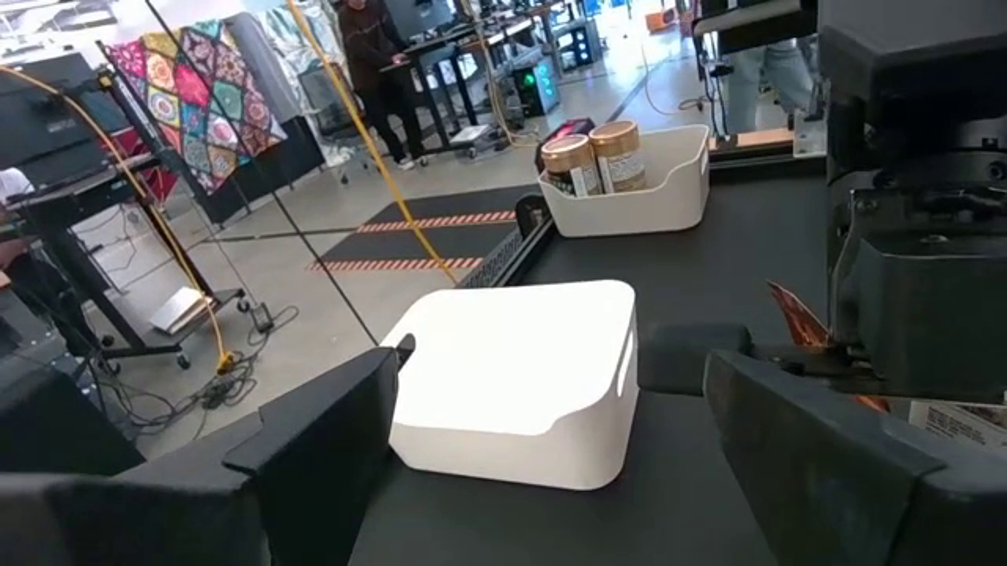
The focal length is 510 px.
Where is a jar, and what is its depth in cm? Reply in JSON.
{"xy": [614, 135], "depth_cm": 58.7}
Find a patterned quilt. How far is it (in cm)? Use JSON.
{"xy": [162, 73], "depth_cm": 415.0}
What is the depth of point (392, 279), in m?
2.690
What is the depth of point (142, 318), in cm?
291.9
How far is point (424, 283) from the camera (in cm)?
253.9
